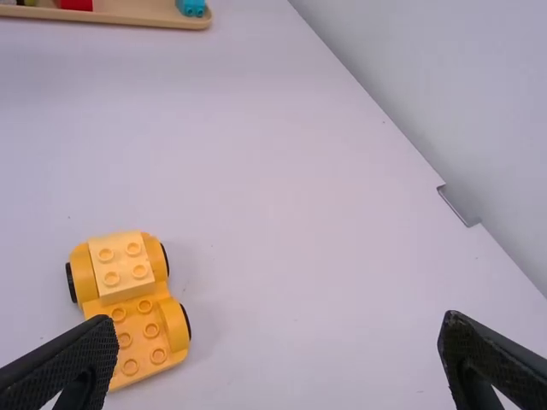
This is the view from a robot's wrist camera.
Query: Determine if the yellow car near column 129, row 307 is positioned left of the end effector.
Result: Yes.
Query: tcp to the yellow car near column 129, row 307 along the approach axis, how far
Result: About 9.1 cm.
